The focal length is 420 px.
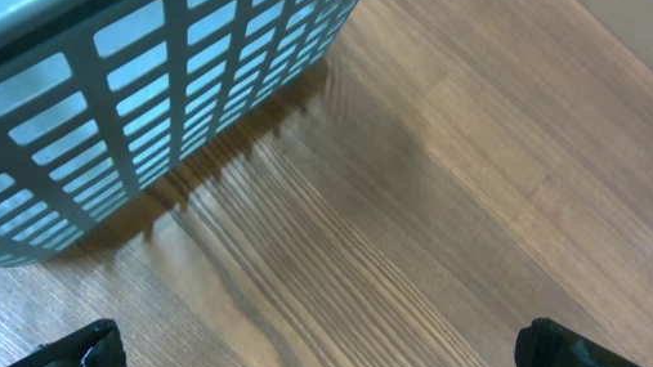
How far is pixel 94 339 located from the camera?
0.084 meters

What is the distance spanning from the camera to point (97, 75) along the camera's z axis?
147 mm

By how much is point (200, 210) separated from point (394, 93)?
0.783 ft

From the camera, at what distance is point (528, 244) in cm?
43.8

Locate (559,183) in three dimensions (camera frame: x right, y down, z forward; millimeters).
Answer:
(268, 0, 478)

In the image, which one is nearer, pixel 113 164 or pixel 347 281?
pixel 113 164

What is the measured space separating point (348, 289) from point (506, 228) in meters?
0.189

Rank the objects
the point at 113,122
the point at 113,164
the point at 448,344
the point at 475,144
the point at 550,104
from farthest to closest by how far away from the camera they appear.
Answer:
the point at 550,104, the point at 475,144, the point at 448,344, the point at 113,164, the point at 113,122

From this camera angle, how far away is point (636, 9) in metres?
0.562

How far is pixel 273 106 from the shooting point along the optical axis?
0.408m

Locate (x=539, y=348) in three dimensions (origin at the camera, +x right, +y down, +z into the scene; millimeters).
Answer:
(47, 37, 91)

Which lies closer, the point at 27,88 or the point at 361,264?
the point at 27,88

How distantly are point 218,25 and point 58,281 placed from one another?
0.245 m

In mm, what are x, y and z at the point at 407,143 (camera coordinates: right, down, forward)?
(84, -41, 437)

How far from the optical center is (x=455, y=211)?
42.6cm

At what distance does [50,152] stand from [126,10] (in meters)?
0.076

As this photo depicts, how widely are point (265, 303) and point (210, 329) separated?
0.048 metres

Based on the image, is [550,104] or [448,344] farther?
[550,104]

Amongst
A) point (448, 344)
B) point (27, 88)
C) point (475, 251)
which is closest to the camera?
point (27, 88)

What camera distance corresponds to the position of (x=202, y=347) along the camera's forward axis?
32.2 centimetres

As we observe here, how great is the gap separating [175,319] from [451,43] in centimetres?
42.4

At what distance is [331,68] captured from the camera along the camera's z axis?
44.2cm

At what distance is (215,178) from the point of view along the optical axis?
36.9 cm
